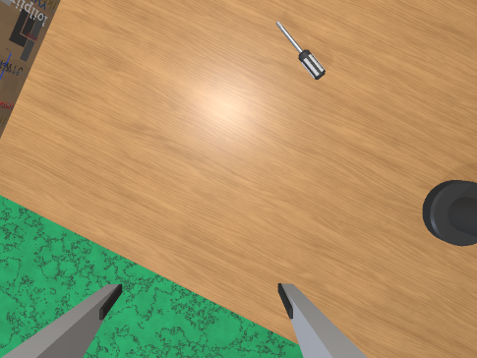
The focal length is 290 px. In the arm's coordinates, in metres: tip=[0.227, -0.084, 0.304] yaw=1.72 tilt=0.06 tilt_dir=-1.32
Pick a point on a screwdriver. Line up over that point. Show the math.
Screwdriver: at (305, 56)
Going straight down, the gripper lands at: (222, 203)
Gap right in the picture ≈ 0.112 m
Gap up in the picture ≈ 0.205 m
Picture right, in the arm's axes = (cos(yaw), sin(yaw)) = (cos(1.72), sin(1.72)) = (-0.149, 0.989)
Picture up, in the arm's axes = (-sin(yaw), cos(yaw)) = (-0.989, -0.149)
Move = gap right * picture right + gap up * picture up = 0.112 * (-0.149, 0.989) + 0.205 * (-0.989, -0.149) = (-0.219, 0.080) m
New position = tip + move = (0.227, -0.084) + (-0.219, 0.080) = (0.008, -0.004) m
Length of the move = sqrt((-0.219)^2 + 0.080^2) = 0.233 m
Lined up before moving (within 0.02 m)? 0.233 >= 0.02, so no
